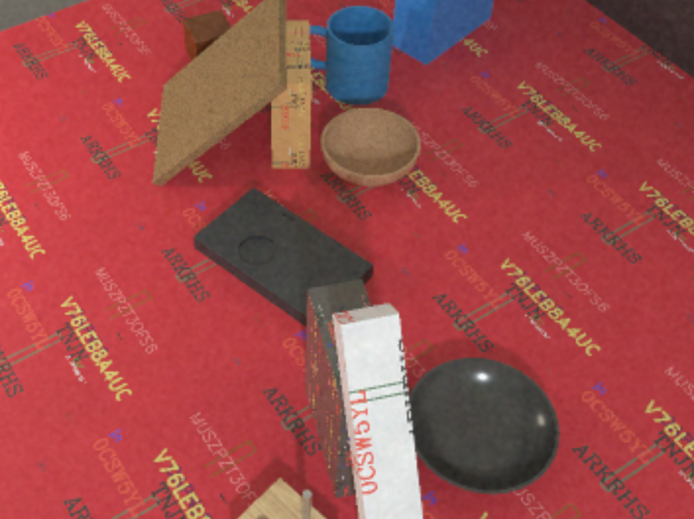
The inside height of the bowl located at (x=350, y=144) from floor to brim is 3.1 cm.
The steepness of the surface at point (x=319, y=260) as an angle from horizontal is 0 degrees.
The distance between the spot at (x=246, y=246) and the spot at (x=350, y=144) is 18.0 cm.
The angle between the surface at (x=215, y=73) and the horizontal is 45 degrees.
